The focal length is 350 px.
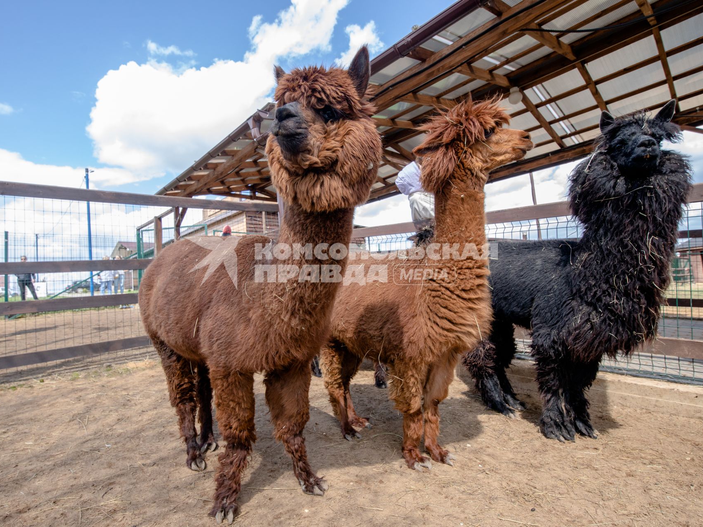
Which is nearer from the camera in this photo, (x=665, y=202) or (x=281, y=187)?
(x=281, y=187)

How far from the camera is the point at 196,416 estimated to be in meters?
3.81

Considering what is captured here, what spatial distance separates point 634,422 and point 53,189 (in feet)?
26.2

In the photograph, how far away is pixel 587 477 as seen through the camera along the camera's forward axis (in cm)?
272

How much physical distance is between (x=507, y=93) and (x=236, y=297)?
6.93 m

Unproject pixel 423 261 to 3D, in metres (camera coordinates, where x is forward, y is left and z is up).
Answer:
(2.94, -0.58, 0.02)

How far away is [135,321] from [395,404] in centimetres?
1022

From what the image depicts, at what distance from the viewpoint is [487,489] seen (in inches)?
101

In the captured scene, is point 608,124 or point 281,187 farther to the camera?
point 608,124

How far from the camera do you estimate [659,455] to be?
3.01m

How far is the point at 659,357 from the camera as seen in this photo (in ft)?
17.4

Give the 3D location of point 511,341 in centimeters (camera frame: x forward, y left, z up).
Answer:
(435, -192, -94)

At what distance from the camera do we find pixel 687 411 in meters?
3.74

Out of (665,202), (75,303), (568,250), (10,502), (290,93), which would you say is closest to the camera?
(290,93)

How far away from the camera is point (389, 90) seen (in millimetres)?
6166

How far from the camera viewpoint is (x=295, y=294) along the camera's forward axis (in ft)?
6.86

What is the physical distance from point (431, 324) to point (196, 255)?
198 centimetres

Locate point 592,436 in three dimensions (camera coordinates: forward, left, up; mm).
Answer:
(3377, -2235, -1604)

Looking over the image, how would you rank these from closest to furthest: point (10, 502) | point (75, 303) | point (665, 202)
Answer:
point (10, 502), point (665, 202), point (75, 303)

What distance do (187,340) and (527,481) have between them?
2710mm

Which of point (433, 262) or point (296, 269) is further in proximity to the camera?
point (433, 262)

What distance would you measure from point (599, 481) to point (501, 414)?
4.56ft

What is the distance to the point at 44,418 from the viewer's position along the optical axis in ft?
12.6
